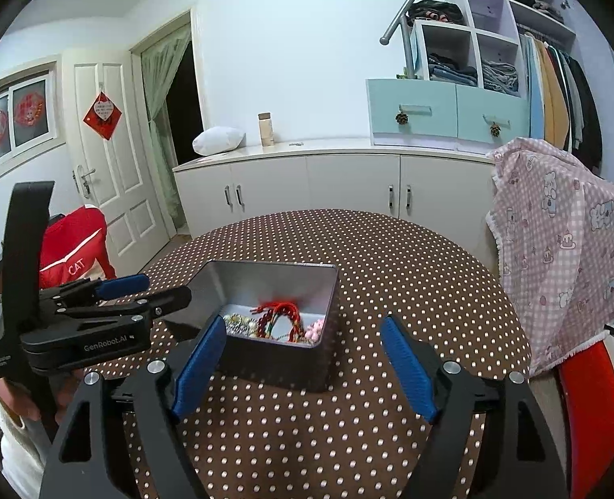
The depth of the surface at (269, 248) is 39.8 cm.
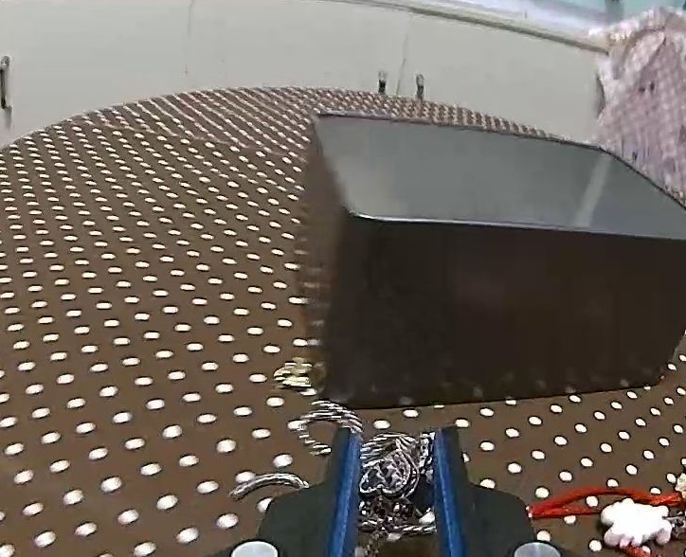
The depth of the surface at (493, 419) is 18.5 cm.
